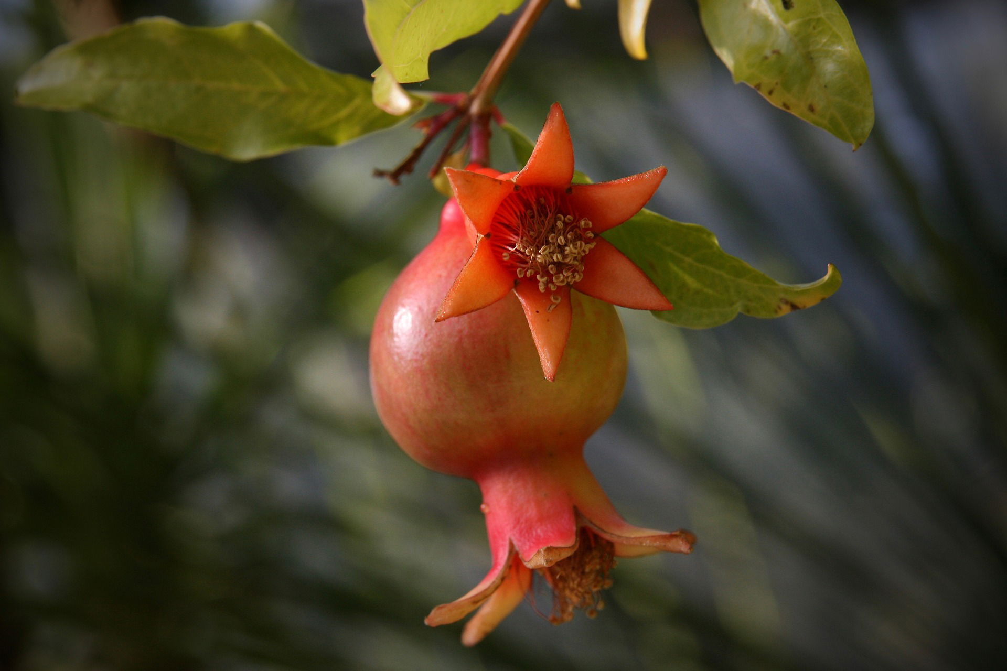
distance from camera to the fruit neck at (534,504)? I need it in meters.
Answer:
0.138 meters
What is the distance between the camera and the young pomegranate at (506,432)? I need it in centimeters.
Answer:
13.4 centimeters
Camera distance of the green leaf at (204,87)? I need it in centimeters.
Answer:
16.2 centimeters
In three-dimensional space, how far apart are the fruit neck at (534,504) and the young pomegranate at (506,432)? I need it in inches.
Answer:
0.5 inches
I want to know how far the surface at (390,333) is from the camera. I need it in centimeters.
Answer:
13.5 centimeters
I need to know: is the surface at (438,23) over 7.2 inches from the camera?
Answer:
Nope
